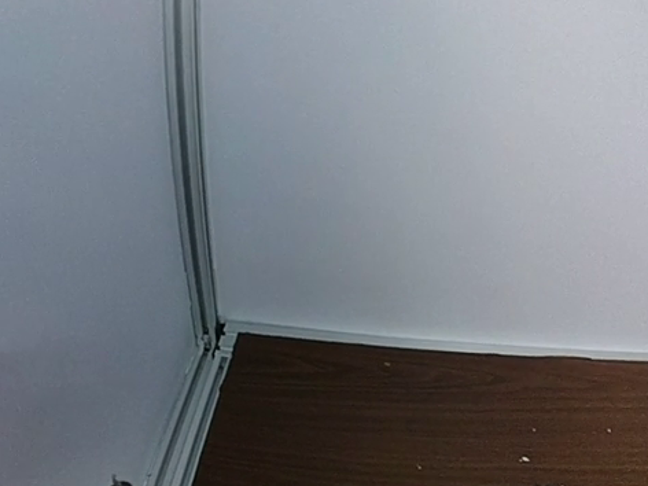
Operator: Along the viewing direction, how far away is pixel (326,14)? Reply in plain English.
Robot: 44.3cm or so.
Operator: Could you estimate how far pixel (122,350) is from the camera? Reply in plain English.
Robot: Looks like 39.3cm.
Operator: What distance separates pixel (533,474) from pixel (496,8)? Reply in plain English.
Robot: Around 50.2cm, point to point.
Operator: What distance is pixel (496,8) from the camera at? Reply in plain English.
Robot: It's 42.3cm away.
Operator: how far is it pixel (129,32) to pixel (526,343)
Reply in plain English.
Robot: My estimate is 62.6cm.
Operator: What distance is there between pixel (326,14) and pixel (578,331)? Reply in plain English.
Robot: About 54.9cm, straight-line.
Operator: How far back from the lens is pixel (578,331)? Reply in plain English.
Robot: 60.8cm.
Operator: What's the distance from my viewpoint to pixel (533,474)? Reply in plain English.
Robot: 43.0cm from the camera.
